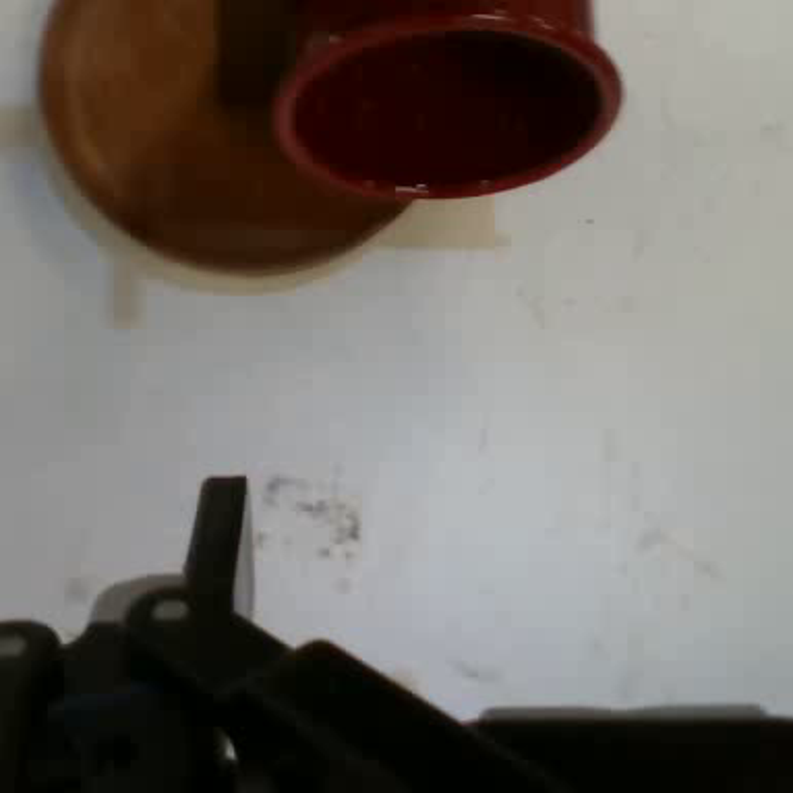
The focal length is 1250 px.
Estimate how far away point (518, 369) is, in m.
0.43
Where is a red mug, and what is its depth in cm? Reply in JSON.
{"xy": [450, 77], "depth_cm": 41.5}
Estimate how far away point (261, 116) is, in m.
0.45
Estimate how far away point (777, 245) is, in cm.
44.6
